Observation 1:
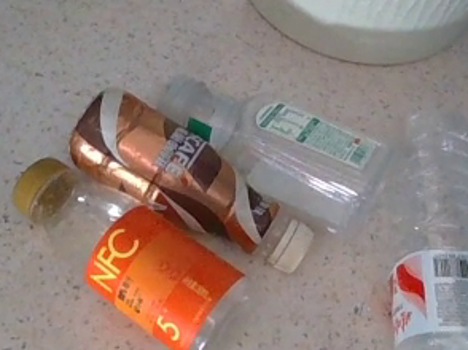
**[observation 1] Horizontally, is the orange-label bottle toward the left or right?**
left

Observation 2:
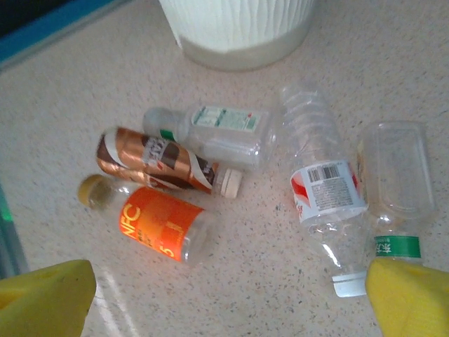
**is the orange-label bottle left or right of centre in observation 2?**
left

